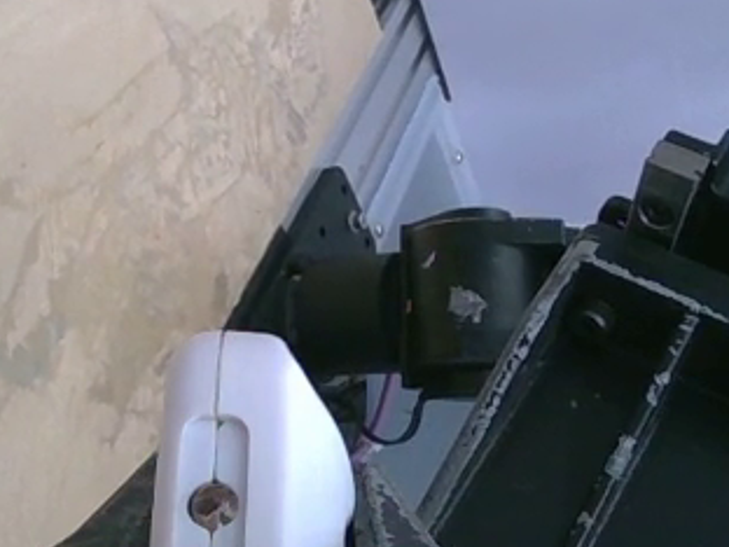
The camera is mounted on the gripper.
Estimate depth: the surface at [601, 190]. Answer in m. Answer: 0.804 metres, roughly.
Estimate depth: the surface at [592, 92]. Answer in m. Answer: 0.746 metres, roughly.
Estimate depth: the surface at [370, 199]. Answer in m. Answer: 0.649 metres, roughly.
